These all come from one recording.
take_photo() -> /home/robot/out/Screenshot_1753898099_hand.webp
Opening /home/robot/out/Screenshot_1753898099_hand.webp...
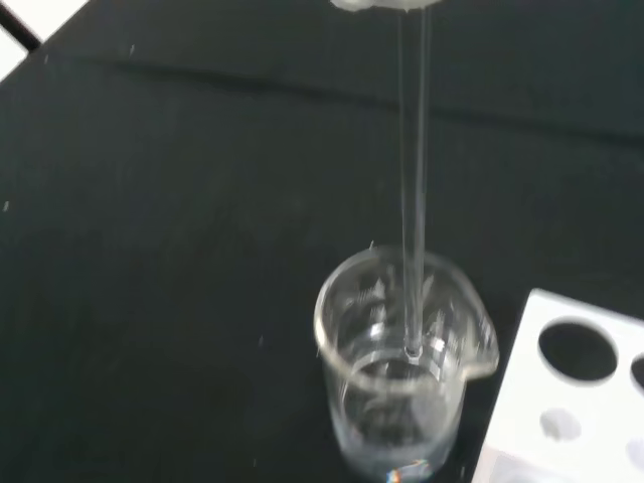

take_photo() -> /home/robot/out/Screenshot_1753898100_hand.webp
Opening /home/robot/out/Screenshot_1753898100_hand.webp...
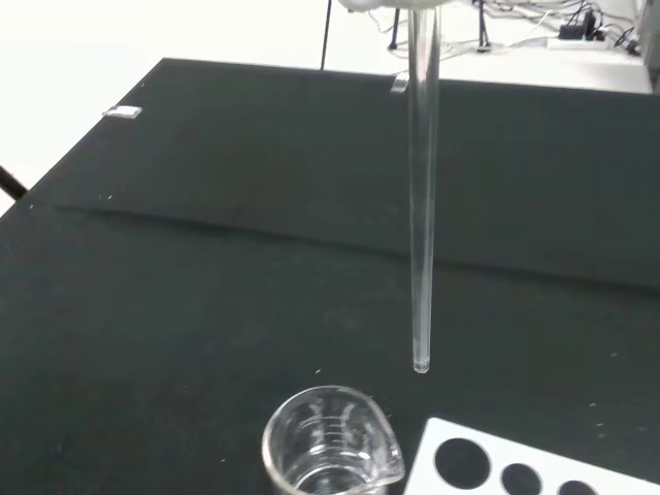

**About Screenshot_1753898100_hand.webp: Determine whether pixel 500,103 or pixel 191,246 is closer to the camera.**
Pixel 191,246.

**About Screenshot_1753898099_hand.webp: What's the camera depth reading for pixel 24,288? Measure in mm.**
About 401 millimetres.

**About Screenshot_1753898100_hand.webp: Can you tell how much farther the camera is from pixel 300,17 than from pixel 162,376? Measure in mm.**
About 2137 millimetres.

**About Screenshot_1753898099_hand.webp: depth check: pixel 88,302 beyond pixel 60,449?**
Yep.

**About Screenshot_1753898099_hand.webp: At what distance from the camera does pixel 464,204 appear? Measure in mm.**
About 421 millimetres.

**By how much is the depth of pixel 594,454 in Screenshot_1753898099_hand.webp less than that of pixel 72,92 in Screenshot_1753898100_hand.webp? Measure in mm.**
1905 millimetres.

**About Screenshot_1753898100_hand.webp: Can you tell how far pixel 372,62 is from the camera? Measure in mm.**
About 2407 millimetres.

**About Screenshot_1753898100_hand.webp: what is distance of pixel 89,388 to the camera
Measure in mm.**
About 488 millimetres.

